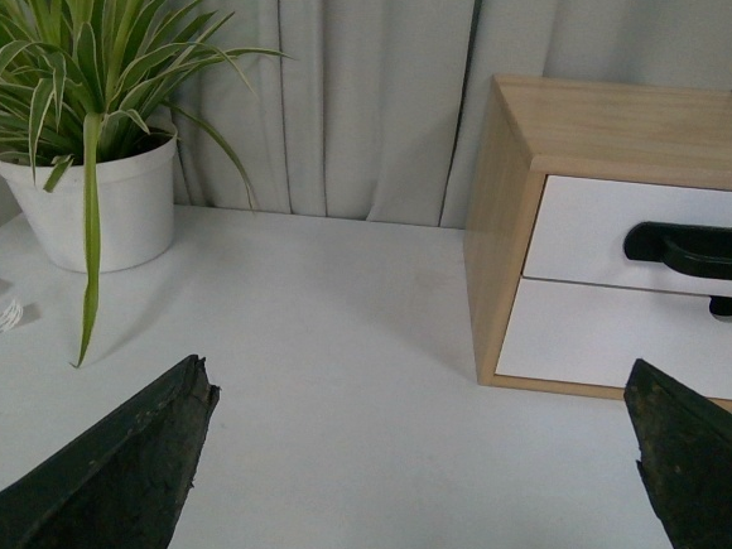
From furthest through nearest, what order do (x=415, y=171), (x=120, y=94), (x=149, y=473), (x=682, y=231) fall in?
(x=415, y=171) > (x=120, y=94) > (x=682, y=231) > (x=149, y=473)

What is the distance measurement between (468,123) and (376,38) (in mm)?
147

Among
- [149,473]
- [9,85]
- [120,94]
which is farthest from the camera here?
[120,94]

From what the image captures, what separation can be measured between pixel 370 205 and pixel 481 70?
22.8 centimetres

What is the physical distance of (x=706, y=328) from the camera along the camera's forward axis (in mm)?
392

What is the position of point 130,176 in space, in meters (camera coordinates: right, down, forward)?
(-0.249, -0.104, 0.531)

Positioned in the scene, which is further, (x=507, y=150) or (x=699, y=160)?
(x=507, y=150)

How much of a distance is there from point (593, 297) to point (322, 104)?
15.68 inches

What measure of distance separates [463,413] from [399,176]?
350mm

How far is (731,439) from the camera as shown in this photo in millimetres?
73

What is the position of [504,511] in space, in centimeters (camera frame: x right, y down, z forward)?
(9.9, 16.9, 35.5)

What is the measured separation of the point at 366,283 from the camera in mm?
597

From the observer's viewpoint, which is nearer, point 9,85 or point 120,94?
point 9,85

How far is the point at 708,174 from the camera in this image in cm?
33.4

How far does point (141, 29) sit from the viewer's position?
494 mm

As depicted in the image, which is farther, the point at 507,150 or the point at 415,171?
the point at 415,171

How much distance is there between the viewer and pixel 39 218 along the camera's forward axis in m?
0.537

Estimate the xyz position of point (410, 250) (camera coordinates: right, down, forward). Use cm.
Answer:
(5.9, -3.1, 66.3)

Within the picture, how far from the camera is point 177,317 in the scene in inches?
20.70

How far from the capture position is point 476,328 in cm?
49.5

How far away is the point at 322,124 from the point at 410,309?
26.5 cm

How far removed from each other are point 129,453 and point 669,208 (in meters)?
0.374

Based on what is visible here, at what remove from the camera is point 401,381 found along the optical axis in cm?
46.3
